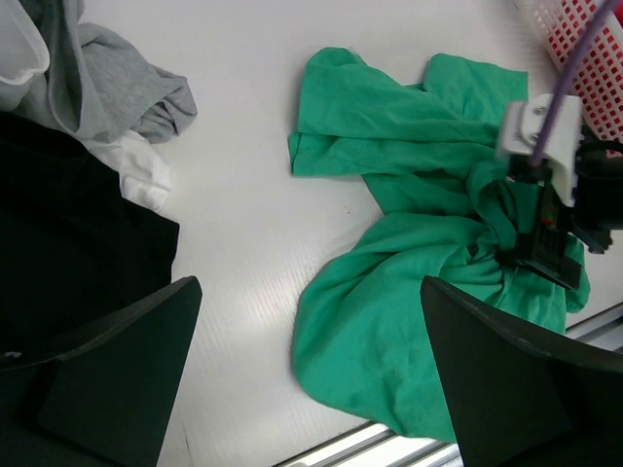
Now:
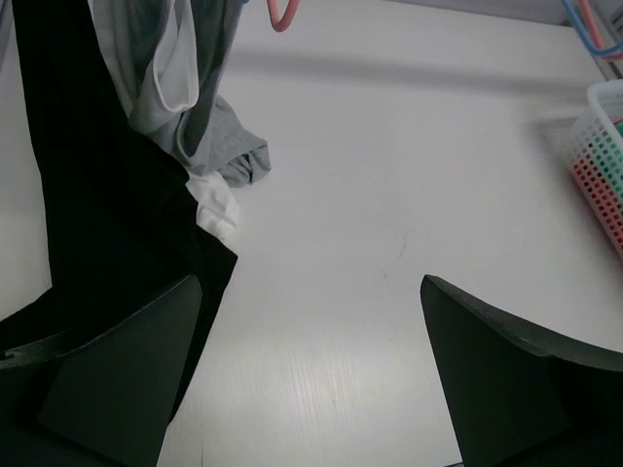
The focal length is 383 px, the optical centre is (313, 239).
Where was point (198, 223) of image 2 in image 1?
[124, 196]
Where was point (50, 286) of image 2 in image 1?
out of view
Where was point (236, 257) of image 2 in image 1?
[177, 225]
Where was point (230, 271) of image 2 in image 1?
[174, 243]
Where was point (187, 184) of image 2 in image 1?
[96, 154]
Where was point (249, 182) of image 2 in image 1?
[175, 133]
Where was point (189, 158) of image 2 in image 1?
[74, 132]
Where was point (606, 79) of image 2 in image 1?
out of view
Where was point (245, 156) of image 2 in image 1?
[160, 104]
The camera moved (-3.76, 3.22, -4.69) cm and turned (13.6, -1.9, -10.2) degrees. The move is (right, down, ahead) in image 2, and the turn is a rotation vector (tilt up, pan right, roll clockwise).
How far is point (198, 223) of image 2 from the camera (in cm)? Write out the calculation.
Same point in image 1: (124, 196)
Lens distortion: small
Corrected for the turn = (124, 196) rotated by (-13.6, 1.9, 10.2) degrees = (143, 256)
Shift in x = 143 − 198 = -55 px
Pixels from centre = 143 − 313 = -170 px
Depth = (focal length × move right − pixels from centre × move ahead) ÷ shift = (383 × (-3.76) − (-170) × (-4.69)) ÷ (-55) = (-1440.08 − 797.3) ÷ (-55) = -2237.38 ÷ (-55) = 40.7 cm
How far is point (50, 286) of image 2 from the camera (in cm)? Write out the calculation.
Same point in image 1: out of view, so can't triangulate
Estimated depth ≈ 35.6 cm
